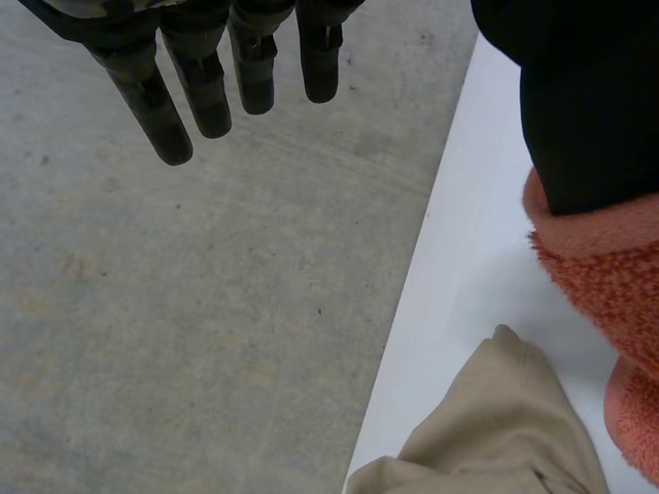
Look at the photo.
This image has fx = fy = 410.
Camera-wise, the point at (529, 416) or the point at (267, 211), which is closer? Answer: It's the point at (529, 416).
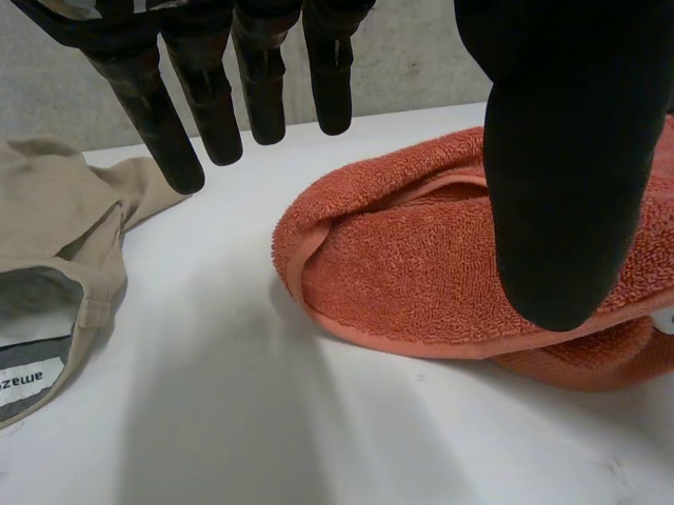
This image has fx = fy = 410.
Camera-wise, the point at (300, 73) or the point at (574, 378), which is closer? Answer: It's the point at (574, 378).
